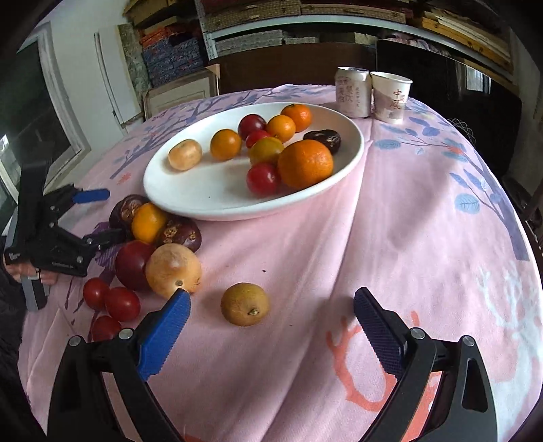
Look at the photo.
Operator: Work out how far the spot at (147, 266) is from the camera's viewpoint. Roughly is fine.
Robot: Around 12 cm.
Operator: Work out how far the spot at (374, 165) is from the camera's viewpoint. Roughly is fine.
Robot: Around 21 cm.
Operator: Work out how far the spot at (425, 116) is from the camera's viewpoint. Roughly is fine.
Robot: Around 28 cm.
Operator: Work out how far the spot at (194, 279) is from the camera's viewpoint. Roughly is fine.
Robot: Around 13 cm.
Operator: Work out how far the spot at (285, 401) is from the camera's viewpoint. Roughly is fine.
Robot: Around 9 cm.
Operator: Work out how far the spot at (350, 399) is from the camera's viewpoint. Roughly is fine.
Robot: Around 8 cm.
